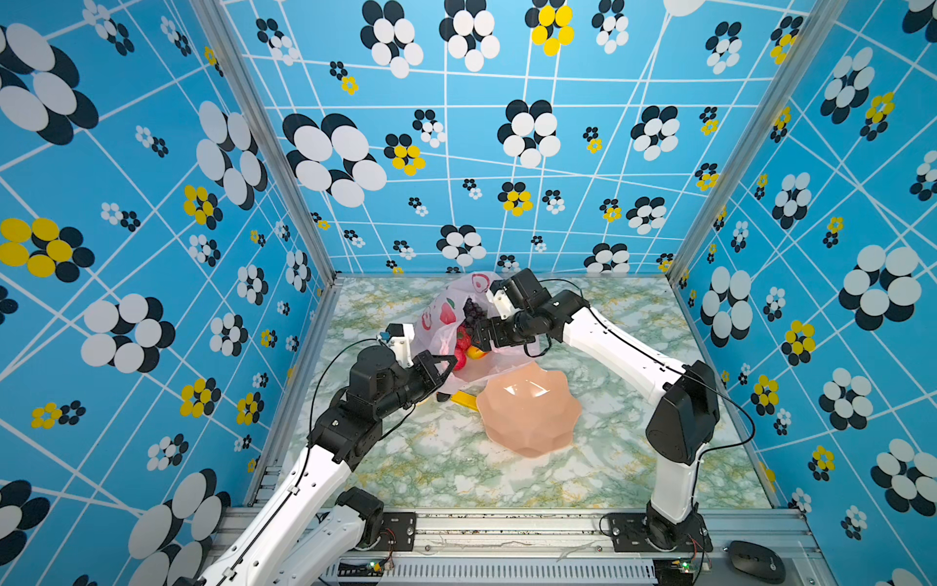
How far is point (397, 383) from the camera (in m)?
0.585
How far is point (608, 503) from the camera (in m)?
0.793
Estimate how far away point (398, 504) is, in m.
0.792
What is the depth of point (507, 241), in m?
1.175
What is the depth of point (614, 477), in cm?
82.4
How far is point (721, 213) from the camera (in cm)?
103.0
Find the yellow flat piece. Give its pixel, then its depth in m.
(464, 399), 0.937 m
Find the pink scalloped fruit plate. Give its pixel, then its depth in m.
(532, 410), 0.927 m
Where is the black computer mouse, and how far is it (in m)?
(742, 552), 0.712 m
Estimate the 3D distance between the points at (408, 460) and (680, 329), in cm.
86.4
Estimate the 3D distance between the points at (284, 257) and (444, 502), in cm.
77.0
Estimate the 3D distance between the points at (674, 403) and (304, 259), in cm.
107.1
